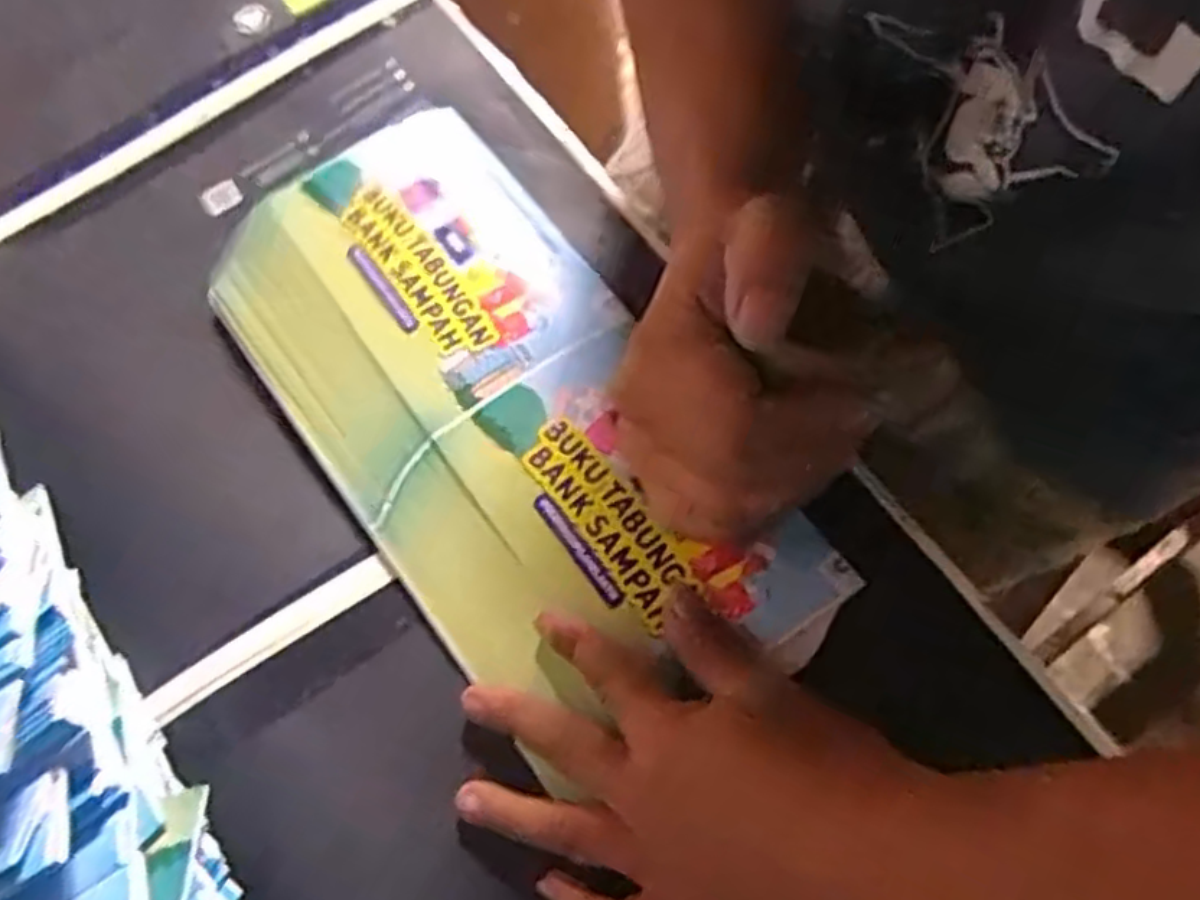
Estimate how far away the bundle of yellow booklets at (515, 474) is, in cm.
39.7
